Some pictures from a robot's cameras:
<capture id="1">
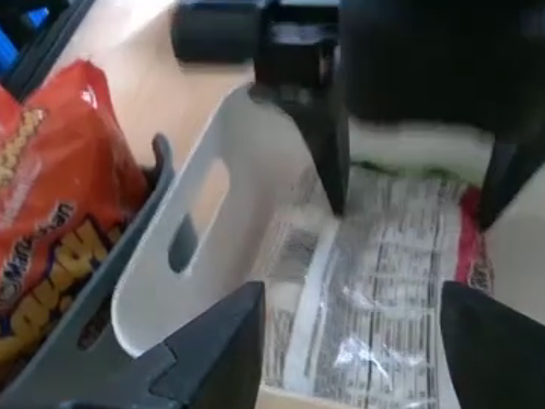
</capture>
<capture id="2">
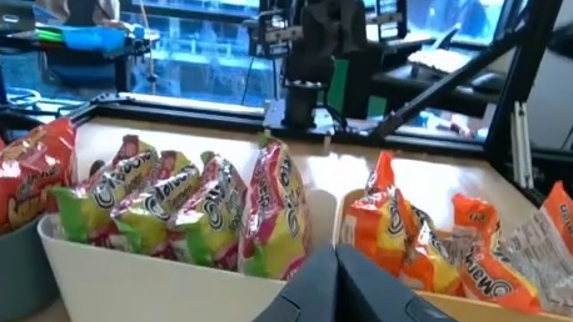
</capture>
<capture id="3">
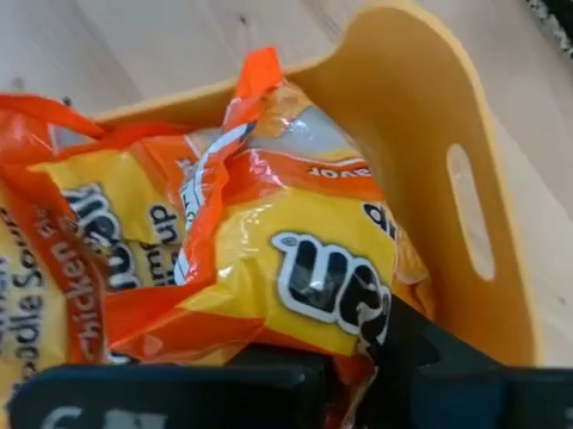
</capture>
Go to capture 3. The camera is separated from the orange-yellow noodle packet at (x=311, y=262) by 3 inches.
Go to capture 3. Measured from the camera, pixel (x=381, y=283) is 3 inches away.
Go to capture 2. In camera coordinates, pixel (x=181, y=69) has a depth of 125 inches.
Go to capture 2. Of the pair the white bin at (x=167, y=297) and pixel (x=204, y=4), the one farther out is pixel (x=204, y=4).
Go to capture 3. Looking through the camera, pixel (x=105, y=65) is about 8 inches away.
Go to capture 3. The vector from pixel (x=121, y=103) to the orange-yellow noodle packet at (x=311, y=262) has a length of 7 inches.
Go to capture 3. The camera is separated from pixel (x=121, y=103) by 8 inches.
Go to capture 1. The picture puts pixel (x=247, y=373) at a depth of 3 inches.
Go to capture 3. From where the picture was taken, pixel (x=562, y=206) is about 7 inches away.
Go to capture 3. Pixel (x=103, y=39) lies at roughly 8 inches from the camera.
